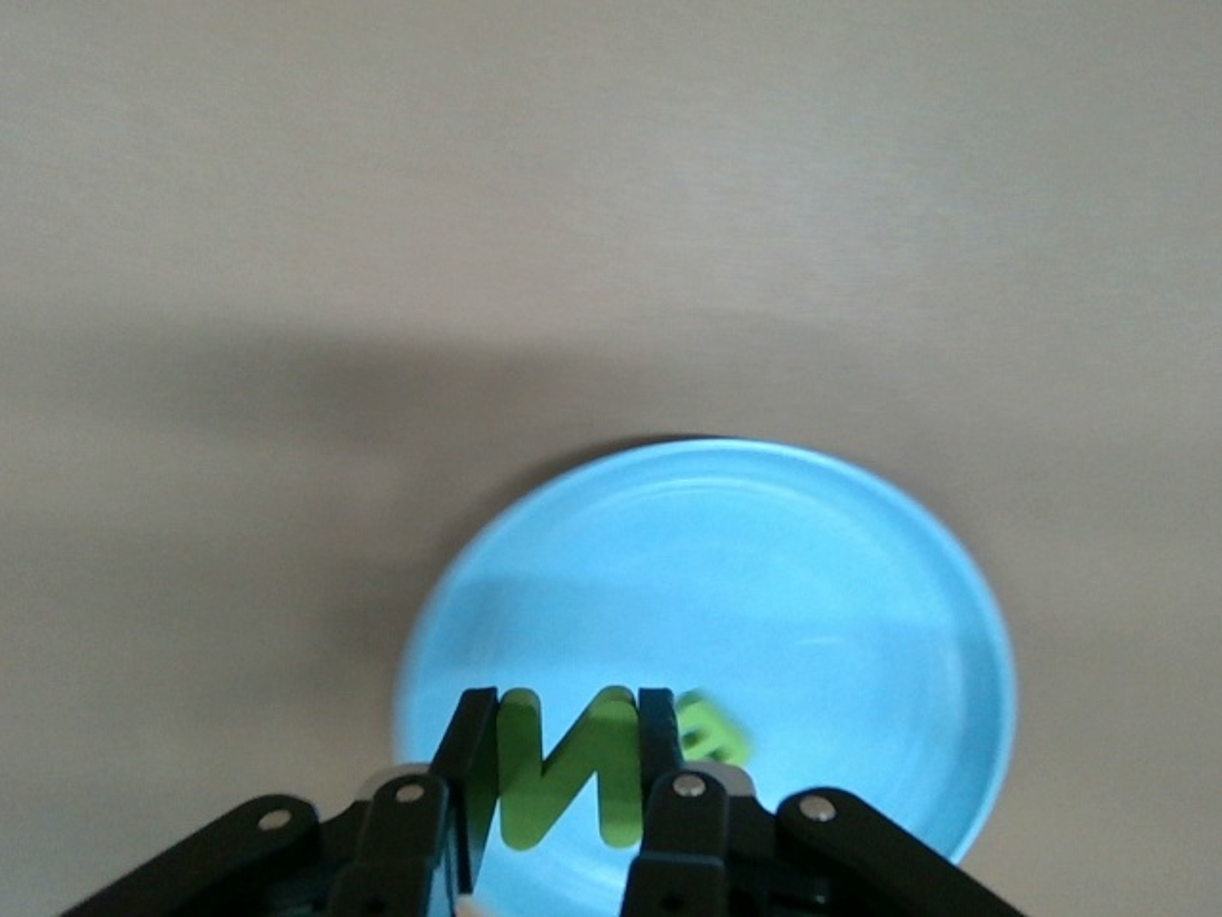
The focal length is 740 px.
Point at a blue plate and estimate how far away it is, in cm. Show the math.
Location: (757, 574)
Endpoints: (445, 575), (1012, 678)
Size in pixels = √((1012 − 445)² + (678 − 575)²) = 576 px
Real size ≈ 18.9 cm
Depth = focal length × real size ÷ size in pixels = 740 × 18.9 ÷ 576 = 24.3 cm
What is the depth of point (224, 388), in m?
0.235
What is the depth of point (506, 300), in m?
0.231
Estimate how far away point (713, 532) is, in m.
0.244
